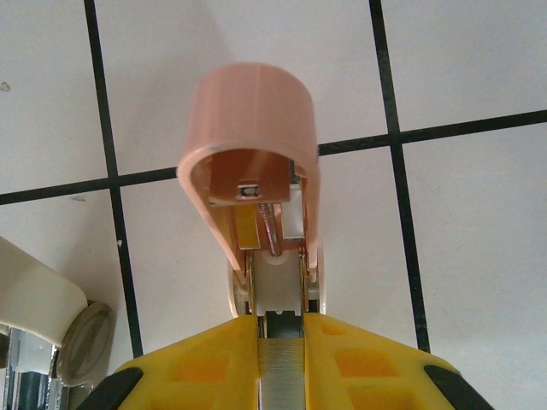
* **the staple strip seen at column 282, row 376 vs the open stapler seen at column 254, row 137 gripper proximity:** the staple strip
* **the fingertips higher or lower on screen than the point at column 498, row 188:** lower
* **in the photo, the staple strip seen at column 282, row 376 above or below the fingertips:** below
